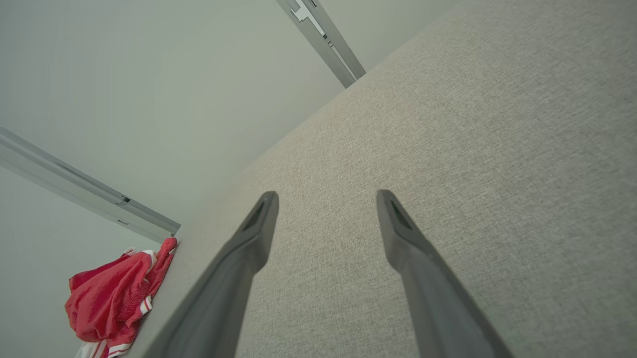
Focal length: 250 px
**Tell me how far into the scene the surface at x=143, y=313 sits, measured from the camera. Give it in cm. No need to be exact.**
The surface at x=143, y=313 lies at roughly 42 cm from the camera.

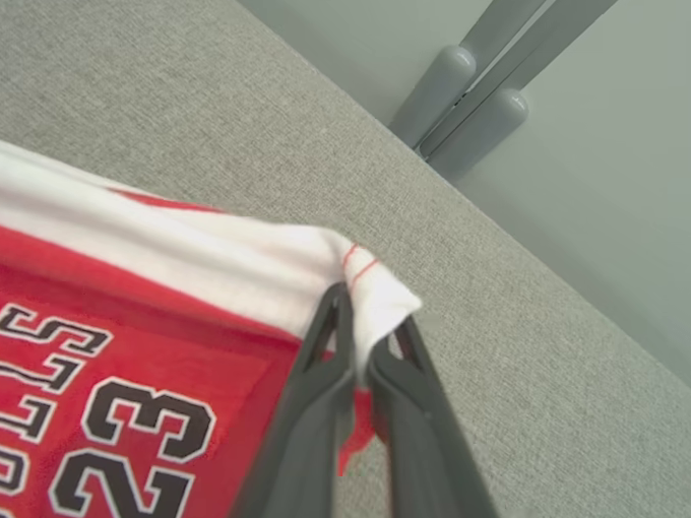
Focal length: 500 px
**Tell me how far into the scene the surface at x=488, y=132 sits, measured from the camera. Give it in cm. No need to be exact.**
The surface at x=488, y=132 lies at roughly 51 cm from the camera.

